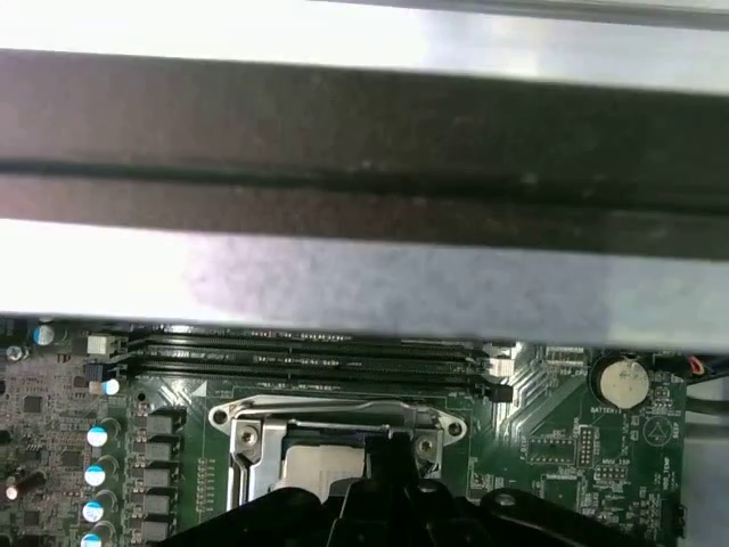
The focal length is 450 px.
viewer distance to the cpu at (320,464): 0.172 m
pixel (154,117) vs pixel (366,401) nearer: Pixel (154,117)
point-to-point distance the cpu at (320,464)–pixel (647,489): 0.135 m
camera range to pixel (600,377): 0.179 m
